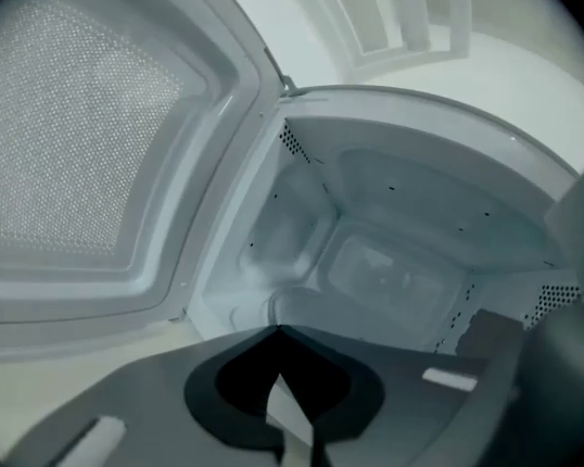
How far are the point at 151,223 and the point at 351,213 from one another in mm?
309

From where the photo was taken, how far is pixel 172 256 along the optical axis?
0.095 meters

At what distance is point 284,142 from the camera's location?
132 millimetres

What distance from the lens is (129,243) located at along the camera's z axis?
0.074 meters

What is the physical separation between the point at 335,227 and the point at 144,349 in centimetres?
34.5

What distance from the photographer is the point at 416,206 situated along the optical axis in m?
0.189

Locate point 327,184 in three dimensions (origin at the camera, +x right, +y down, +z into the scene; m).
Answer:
(0.048, -0.068, 0.220)

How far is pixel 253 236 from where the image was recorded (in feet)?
0.594

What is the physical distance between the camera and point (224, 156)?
3.97 inches

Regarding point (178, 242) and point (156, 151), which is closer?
point (156, 151)

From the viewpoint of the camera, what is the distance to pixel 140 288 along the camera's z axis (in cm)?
8.1

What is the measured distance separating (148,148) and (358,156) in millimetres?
158

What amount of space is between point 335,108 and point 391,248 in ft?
0.929

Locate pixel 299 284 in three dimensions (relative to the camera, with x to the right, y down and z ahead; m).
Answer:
(0.014, 0.095, 0.299)

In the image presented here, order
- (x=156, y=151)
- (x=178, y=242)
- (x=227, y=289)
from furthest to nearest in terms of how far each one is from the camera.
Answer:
(x=227, y=289) → (x=178, y=242) → (x=156, y=151)

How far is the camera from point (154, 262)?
0.282 ft

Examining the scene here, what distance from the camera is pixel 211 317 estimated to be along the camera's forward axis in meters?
0.113

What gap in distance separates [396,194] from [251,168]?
178 millimetres

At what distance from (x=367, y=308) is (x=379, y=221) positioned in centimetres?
17.2

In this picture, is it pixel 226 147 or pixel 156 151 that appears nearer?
pixel 156 151

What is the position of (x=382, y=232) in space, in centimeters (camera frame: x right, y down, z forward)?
(18.1, -0.3, 30.8)

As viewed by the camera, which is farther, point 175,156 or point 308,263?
point 308,263

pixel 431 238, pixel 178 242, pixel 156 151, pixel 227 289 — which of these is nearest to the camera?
pixel 156 151
